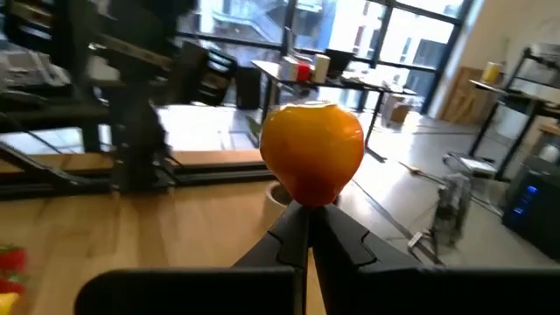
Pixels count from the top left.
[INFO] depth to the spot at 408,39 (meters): 4.43
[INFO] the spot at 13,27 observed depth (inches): 9
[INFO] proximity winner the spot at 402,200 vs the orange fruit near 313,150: orange fruit near 313,150
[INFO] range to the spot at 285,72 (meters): 2.36
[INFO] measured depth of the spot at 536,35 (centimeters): 404
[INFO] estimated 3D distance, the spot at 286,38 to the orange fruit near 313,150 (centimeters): 382
